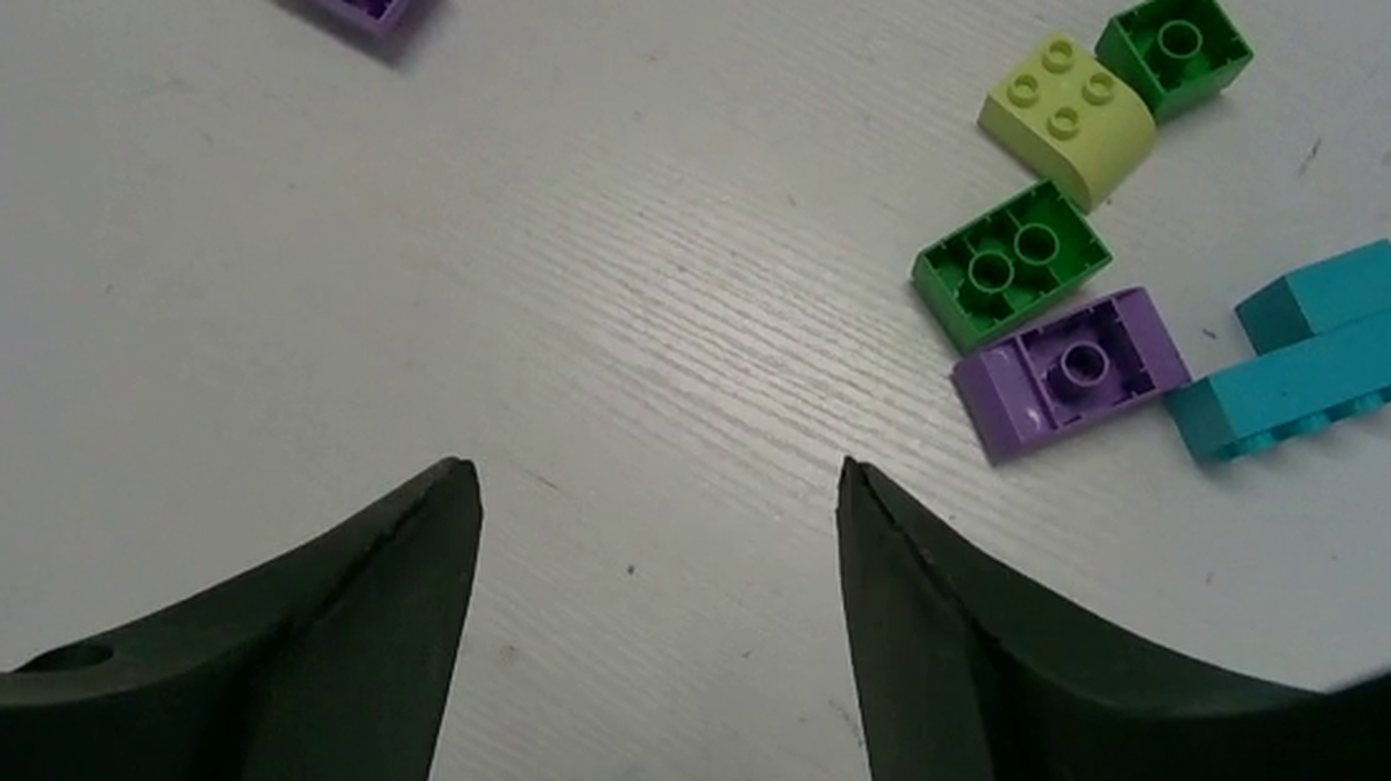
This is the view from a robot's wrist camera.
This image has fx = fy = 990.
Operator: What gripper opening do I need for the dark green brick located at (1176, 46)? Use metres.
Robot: 0.04 metres.
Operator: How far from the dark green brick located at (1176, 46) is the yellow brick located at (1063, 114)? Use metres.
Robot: 0.05 metres.
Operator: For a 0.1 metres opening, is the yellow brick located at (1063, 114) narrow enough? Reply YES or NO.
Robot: YES.
